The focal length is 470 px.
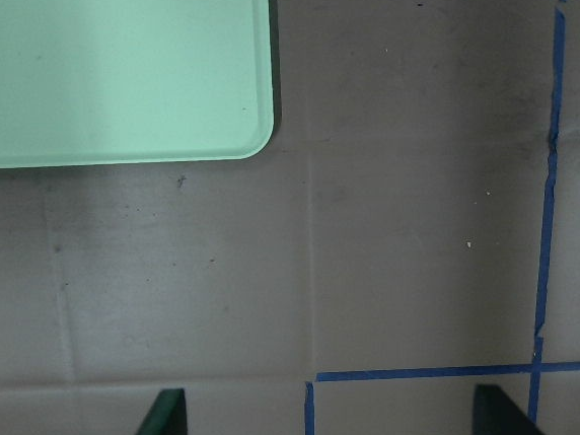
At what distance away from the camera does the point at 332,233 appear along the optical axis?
0.45 meters

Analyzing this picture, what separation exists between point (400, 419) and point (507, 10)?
1.342 feet

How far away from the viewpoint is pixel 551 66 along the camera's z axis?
0.43 m

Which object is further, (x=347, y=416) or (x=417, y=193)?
(x=347, y=416)

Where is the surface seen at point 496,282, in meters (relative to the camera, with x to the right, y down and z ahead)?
(0.204, 0.064, 0.464)

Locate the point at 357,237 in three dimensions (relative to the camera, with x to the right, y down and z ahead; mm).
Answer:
(65, 20, 453)

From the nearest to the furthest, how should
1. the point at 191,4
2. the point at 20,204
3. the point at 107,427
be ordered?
the point at 191,4 → the point at 20,204 → the point at 107,427

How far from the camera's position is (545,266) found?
18.18 inches

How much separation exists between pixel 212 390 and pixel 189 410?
0.03 meters

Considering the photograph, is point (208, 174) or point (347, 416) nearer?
point (208, 174)

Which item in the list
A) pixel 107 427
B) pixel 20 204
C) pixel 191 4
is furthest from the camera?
pixel 107 427

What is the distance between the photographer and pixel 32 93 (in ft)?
1.39

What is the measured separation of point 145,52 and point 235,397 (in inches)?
13.58

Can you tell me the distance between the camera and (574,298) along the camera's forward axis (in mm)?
468

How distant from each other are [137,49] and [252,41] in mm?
102

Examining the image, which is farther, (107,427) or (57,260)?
(107,427)

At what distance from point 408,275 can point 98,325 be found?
12.18 inches

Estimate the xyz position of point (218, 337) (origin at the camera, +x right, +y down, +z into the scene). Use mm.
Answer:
(-71, 120, 468)

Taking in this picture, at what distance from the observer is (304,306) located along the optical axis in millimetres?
464

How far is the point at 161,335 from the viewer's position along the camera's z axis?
466mm

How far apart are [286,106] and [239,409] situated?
0.31 meters

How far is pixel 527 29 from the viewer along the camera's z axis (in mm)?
423

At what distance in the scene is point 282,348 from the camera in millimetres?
471
